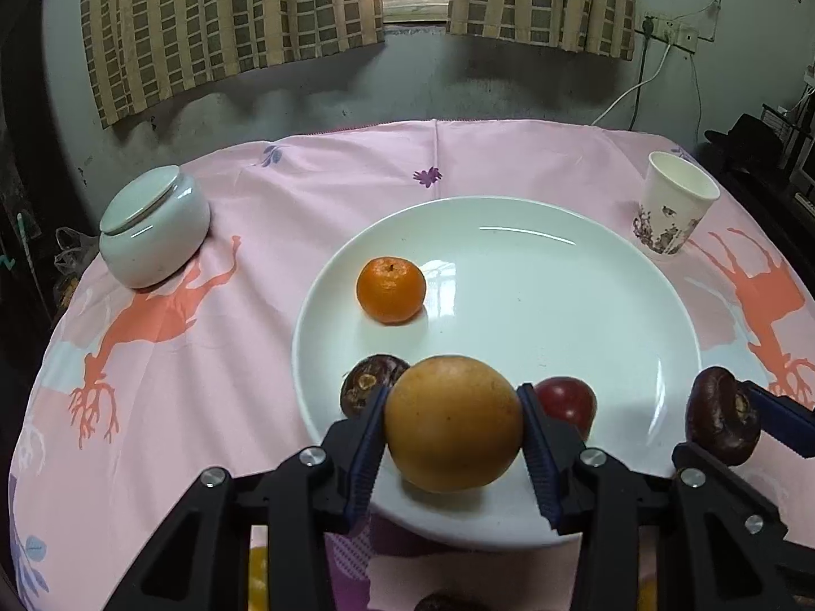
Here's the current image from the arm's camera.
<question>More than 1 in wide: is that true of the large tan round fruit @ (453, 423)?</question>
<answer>Yes.</answer>
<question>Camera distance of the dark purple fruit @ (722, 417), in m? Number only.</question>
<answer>0.095</answer>
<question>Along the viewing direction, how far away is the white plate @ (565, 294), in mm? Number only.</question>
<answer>247</answer>
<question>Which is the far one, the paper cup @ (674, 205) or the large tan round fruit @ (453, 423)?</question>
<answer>paper cup</answer>
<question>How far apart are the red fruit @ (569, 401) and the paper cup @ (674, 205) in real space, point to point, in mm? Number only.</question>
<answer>194</answer>
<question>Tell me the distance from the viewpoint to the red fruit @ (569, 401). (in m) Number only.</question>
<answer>0.154</answer>
